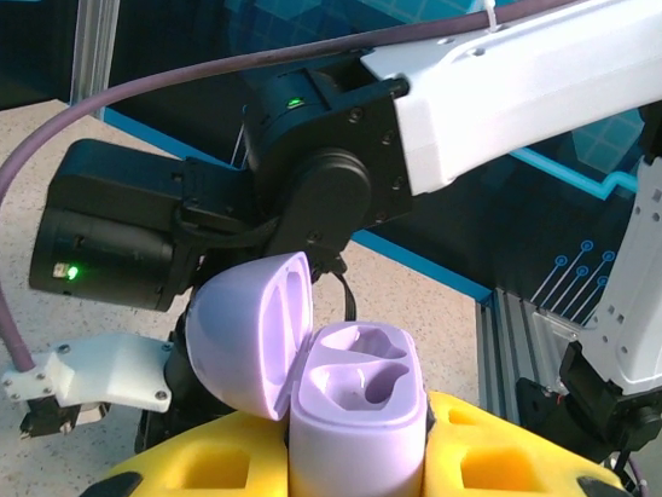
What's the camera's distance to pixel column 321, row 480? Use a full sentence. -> Pixel column 321, row 480 is at a depth of 6.4 centimeters.
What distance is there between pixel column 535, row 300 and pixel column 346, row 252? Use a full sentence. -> The estimated distance from pixel column 346, row 252 to pixel column 535, row 300 is 32.8 centimeters.
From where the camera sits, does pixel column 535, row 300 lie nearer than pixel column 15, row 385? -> nope
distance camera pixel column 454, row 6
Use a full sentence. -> The range from the camera to pixel column 454, row 6 is 60.3 centimeters.
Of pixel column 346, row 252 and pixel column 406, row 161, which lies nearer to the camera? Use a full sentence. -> Comparing pixel column 346, row 252 with pixel column 406, row 161, the nearer to the camera is pixel column 406, row 161.
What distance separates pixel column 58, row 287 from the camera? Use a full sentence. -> The z-distance from the camera to pixel column 58, row 287 is 20.1 centimeters.
